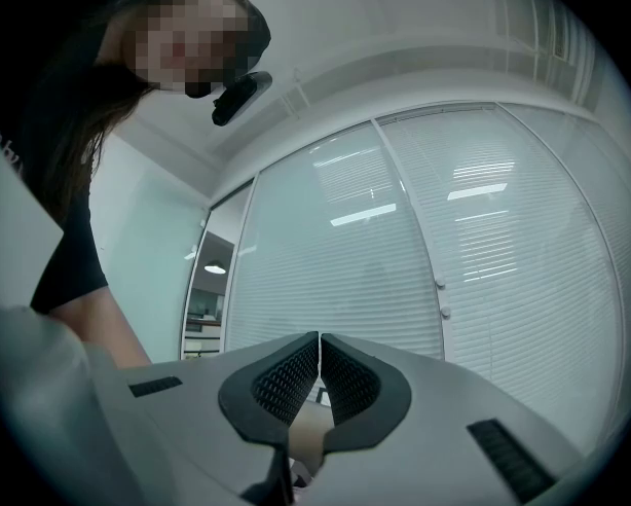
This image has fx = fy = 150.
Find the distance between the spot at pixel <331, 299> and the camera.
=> 0.601 meters.
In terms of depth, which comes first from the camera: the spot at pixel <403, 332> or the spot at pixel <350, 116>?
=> The closer one is the spot at pixel <403, 332>.
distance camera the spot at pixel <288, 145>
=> The camera is 1.280 meters from the spot at pixel <288, 145>.
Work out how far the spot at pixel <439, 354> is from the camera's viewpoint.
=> It's about 0.355 meters away.
